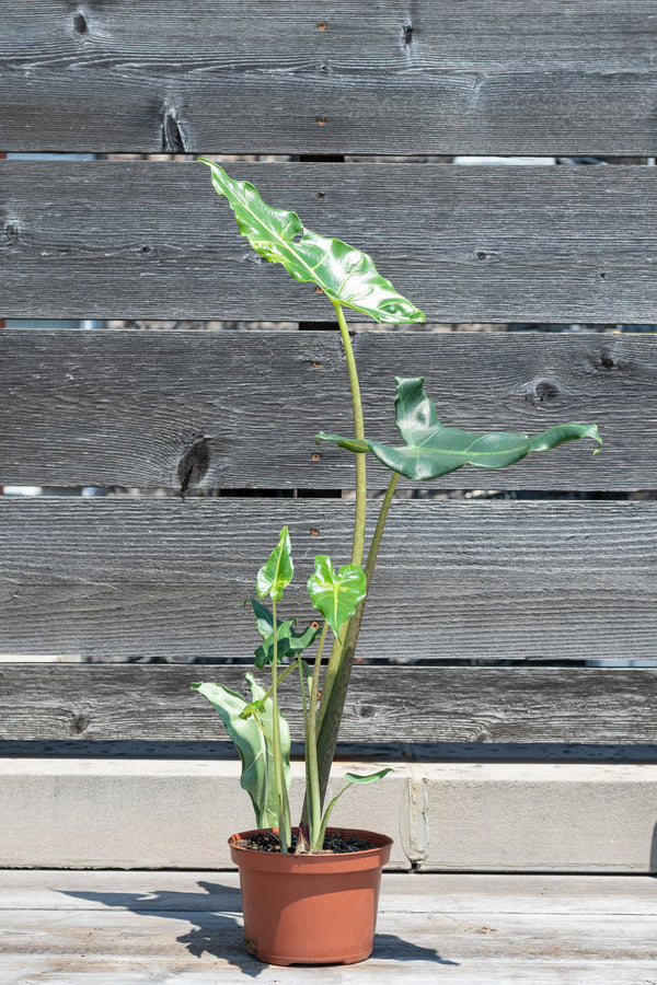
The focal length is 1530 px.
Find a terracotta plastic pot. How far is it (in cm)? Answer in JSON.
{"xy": [311, 901], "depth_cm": 142.7}
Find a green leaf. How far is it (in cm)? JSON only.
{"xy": [451, 442], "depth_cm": 137.6}
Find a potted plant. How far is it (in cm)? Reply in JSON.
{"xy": [323, 858], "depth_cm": 141.6}
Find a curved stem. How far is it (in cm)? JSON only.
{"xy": [347, 656], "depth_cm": 145.3}
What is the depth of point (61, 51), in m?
1.81
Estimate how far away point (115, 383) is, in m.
1.80
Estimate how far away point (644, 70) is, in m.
1.82
